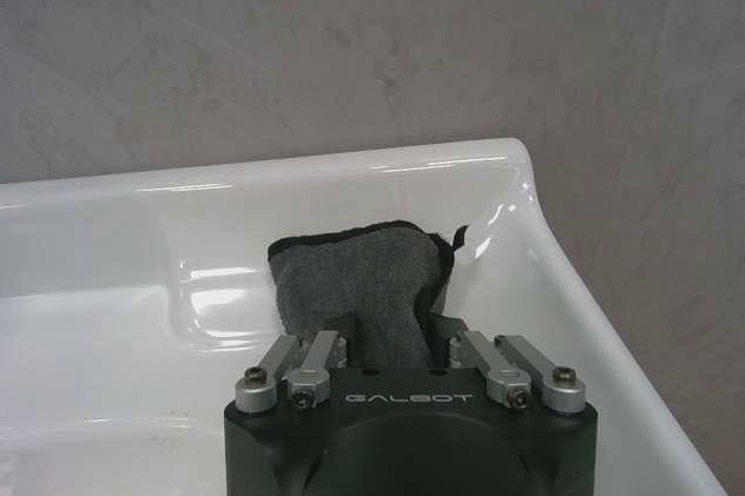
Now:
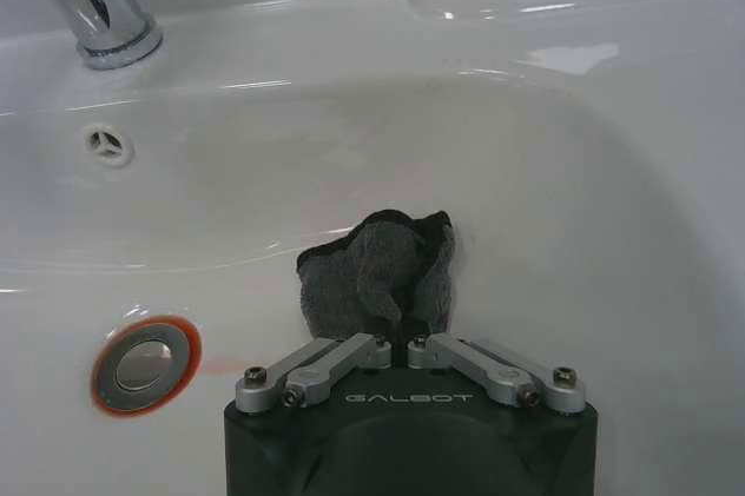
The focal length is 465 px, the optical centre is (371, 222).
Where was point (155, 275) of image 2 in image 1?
out of view
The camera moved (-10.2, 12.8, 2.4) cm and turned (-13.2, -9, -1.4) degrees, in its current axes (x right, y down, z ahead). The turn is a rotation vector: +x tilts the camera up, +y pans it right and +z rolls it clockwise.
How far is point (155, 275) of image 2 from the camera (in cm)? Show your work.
Same point in image 1: out of view, so can't triangulate
Depth by eye ≈ 30.9 cm
